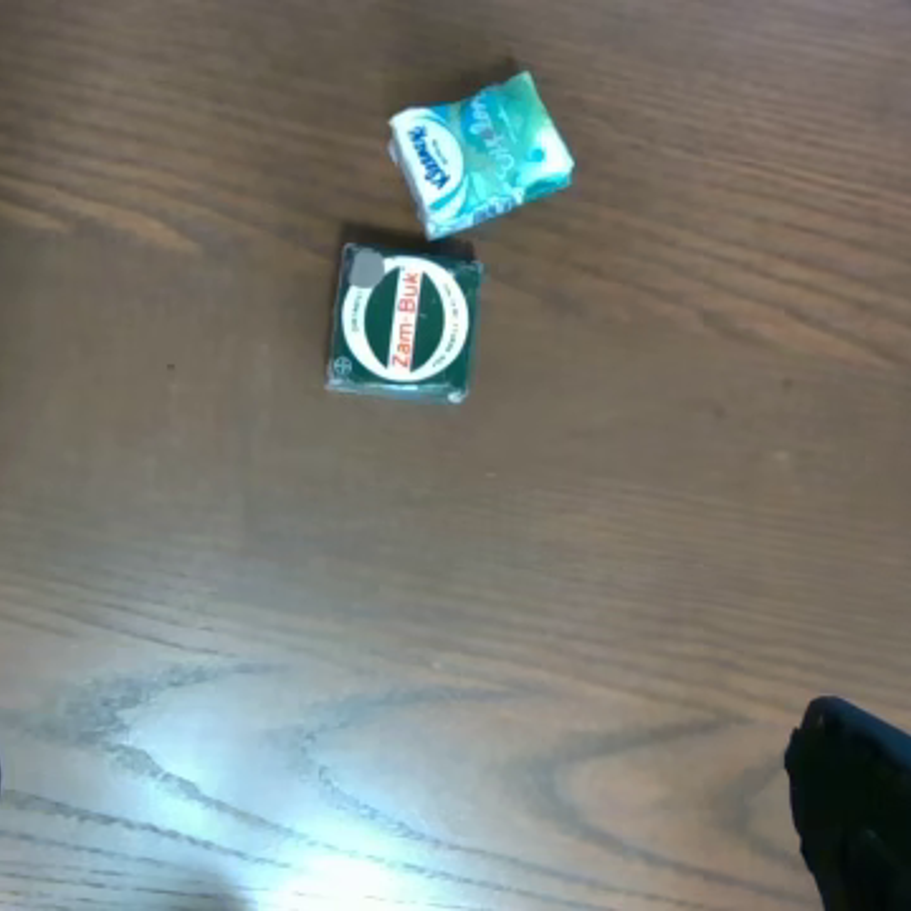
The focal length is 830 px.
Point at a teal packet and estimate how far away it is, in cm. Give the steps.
Position in the image: (477, 150)
Opposite edges: (408, 181), (550, 122)
Size in the image = √((550 − 408)² + (181 − 122)²) = 154 px
Real size ≈ 6.9 cm
Depth = focal length × real size ÷ size in the image = 830 × 6.9 ÷ 154 = 37.2 cm
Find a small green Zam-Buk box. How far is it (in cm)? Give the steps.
Position in the image: (406, 302)
Opposite edges: (334, 315), (475, 333)
Size in the image = √((475 − 334)² + (333 − 315)²) = 142 px
Real size ≈ 6.2 cm
Depth = focal length × real size ÷ size in the image = 830 × 6.2 ÷ 142 = 36.2 cm
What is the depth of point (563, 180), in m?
0.37
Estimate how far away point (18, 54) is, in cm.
37.8
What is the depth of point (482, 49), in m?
0.40
